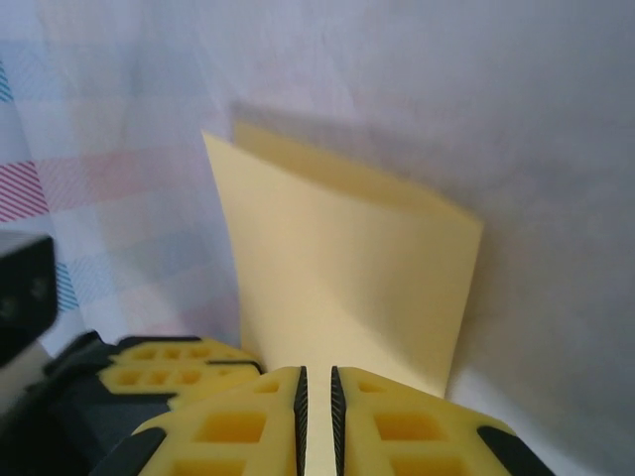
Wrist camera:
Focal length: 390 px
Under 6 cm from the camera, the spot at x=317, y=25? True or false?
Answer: False.
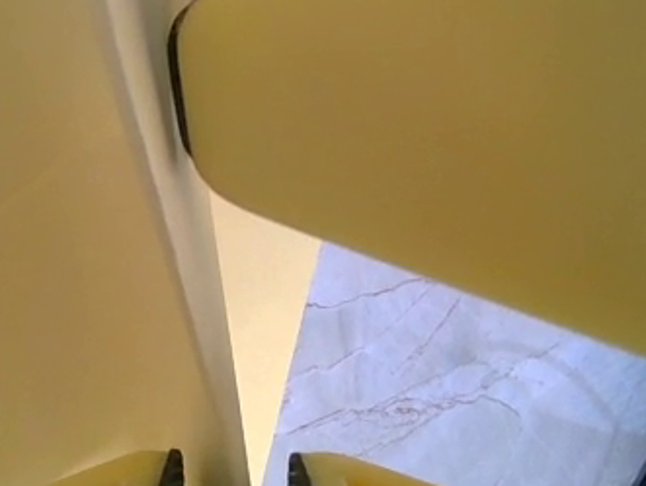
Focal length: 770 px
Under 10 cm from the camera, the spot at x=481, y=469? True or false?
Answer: False.
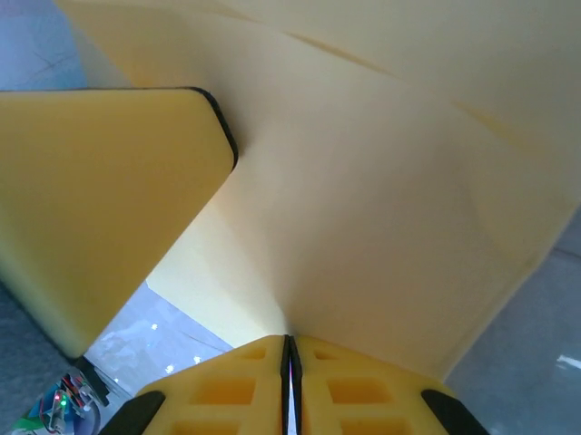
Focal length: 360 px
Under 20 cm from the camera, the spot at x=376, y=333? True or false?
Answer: True.
